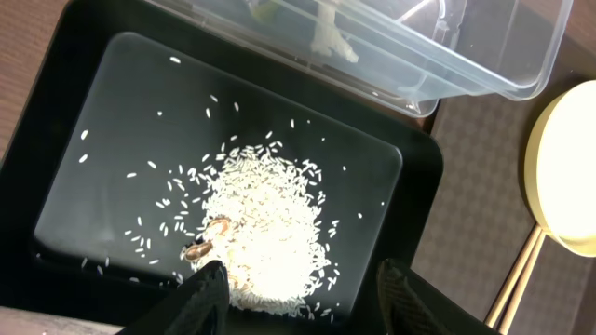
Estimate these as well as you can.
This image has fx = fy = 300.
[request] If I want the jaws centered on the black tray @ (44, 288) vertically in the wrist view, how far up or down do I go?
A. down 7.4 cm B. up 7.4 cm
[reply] A.
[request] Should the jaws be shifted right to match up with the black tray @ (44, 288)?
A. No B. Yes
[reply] A.
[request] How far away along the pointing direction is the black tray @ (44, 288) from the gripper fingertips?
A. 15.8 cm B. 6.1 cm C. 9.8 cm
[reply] B.
